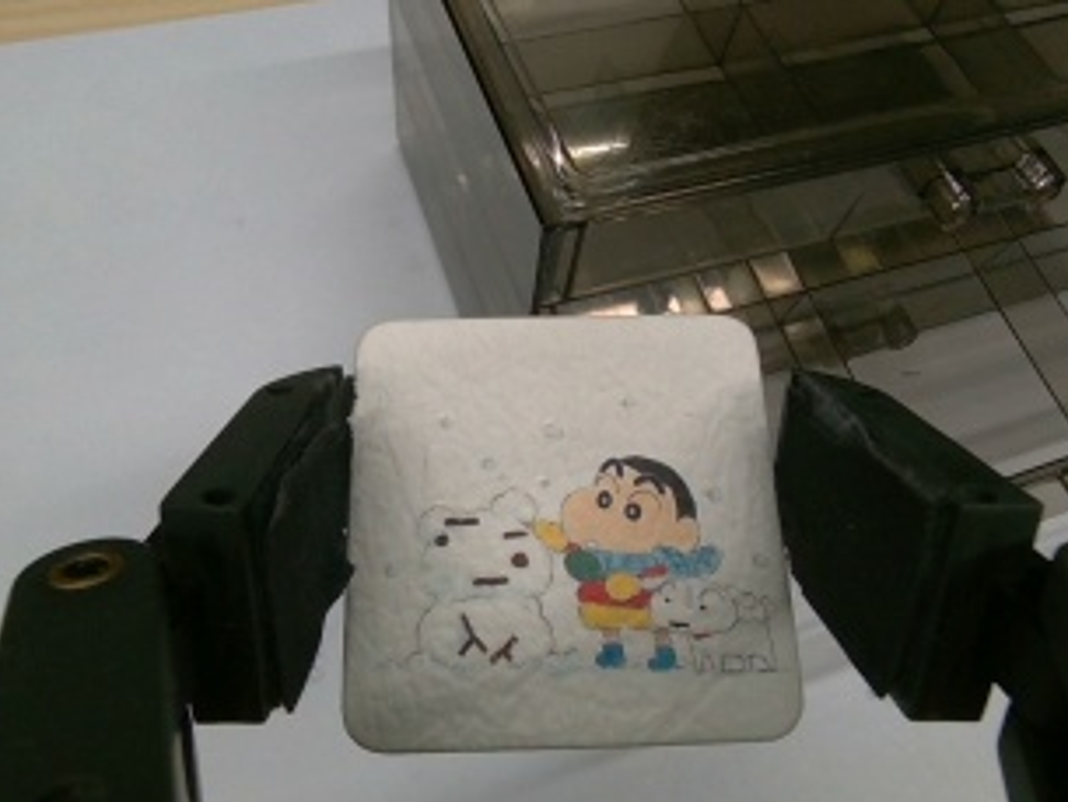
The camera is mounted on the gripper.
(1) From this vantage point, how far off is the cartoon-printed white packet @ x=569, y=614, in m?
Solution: 0.09 metres.
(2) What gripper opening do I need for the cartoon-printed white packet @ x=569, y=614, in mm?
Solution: 51 millimetres.
